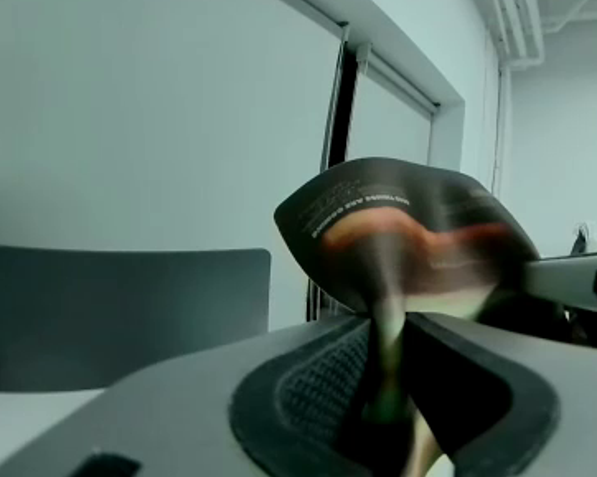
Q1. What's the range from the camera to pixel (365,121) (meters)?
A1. About 0.892 meters.

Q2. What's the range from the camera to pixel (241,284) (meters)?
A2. About 0.490 meters.

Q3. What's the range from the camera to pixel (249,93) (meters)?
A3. About 0.586 meters.

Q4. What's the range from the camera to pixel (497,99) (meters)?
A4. About 1.438 meters.

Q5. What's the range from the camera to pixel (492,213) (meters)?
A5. About 0.151 meters.

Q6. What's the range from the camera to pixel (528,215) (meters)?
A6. About 1.548 meters.

